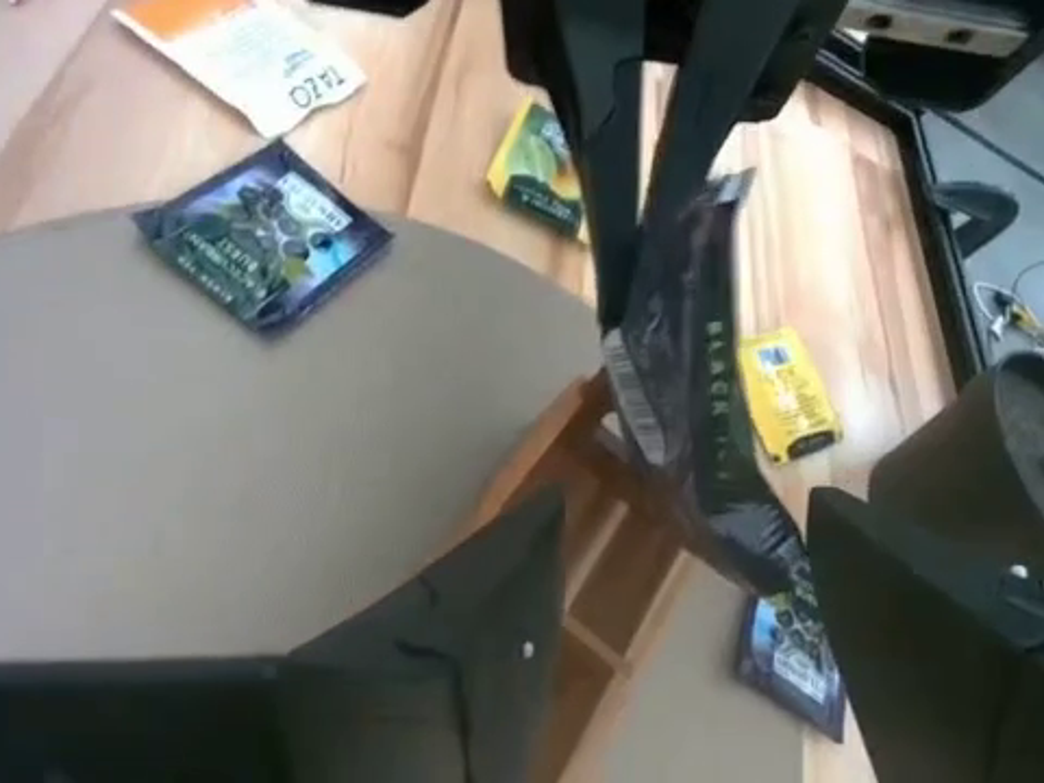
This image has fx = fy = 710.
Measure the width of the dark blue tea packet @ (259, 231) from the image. 66 mm
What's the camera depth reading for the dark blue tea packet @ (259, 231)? 281 mm
